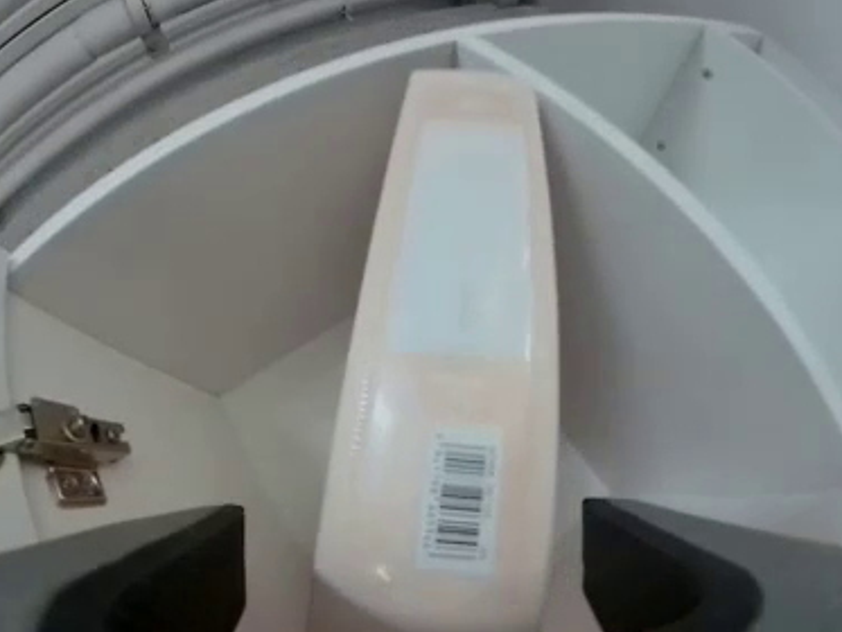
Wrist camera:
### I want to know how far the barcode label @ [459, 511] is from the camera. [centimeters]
7.7 centimeters or so.

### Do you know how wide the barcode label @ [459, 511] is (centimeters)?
1.7 centimeters, roughly.

